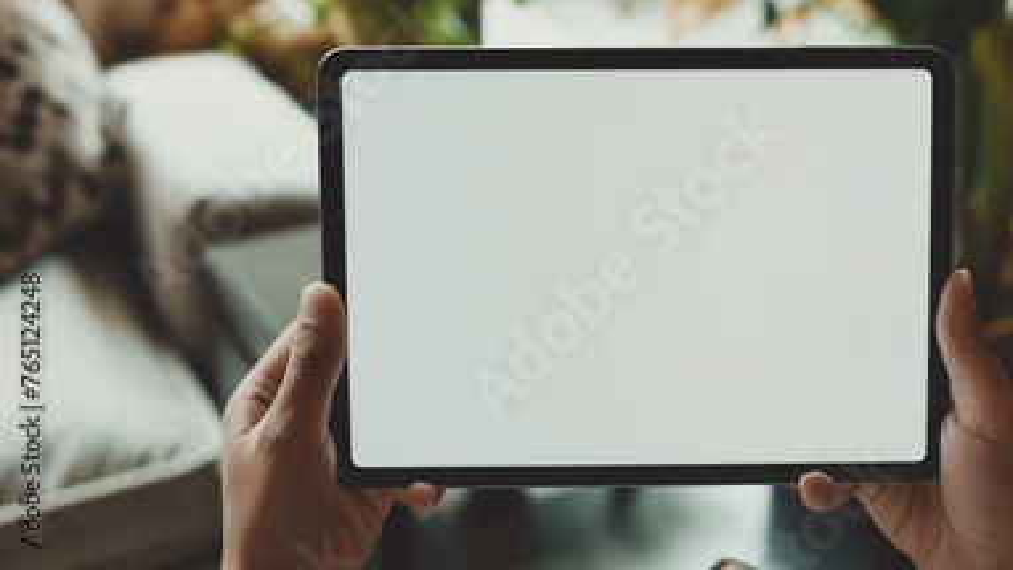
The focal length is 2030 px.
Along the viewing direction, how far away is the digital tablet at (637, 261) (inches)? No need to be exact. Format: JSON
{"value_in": 32}
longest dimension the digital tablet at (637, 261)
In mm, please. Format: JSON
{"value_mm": 246}
